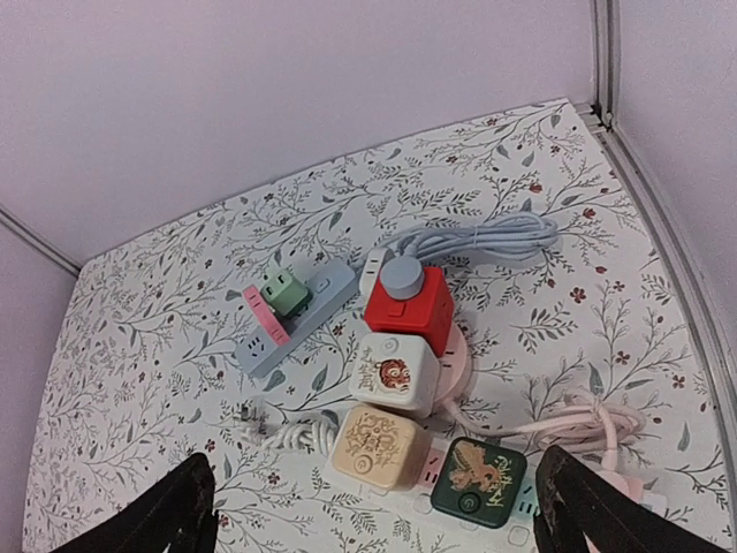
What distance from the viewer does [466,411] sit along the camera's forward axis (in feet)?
1.131

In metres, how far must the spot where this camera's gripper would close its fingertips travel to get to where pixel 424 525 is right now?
0.275

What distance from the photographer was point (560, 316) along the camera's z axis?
1.165ft

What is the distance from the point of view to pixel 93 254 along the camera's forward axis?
2.611ft

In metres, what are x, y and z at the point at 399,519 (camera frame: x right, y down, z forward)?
(0.027, 0.224, 0.313)

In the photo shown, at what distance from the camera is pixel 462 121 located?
0.550m

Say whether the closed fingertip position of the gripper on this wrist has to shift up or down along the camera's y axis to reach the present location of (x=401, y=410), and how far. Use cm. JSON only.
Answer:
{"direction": "down", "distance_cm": 5.4}

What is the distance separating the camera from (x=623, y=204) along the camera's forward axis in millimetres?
384

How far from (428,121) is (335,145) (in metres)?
0.149

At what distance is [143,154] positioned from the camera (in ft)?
1.877

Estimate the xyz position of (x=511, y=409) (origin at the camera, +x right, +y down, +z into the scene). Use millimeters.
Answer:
(130, 123, 329)

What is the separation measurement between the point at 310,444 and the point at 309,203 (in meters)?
0.347

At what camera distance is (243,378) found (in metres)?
0.459

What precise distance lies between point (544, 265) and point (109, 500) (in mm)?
674

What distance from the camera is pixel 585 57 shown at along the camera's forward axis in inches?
17.26

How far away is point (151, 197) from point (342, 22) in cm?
47.9

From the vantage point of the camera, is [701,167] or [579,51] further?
[579,51]

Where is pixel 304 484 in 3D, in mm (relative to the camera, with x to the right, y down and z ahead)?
(-67, 216, 361)

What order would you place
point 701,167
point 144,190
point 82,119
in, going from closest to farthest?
point 701,167
point 82,119
point 144,190

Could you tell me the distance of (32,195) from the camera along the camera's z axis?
2.010 ft

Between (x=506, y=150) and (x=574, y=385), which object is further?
(x=506, y=150)

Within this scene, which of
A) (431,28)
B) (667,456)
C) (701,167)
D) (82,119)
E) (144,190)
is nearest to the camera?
(667,456)

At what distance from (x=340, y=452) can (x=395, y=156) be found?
423mm

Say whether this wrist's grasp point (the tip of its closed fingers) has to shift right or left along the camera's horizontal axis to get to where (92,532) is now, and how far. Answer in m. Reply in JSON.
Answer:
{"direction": "left", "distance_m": 0.055}

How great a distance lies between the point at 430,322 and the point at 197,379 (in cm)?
34.8

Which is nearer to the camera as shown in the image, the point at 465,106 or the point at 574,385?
the point at 574,385

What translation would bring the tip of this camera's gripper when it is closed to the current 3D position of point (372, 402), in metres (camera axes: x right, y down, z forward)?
(0.001, 0.048, 0.204)
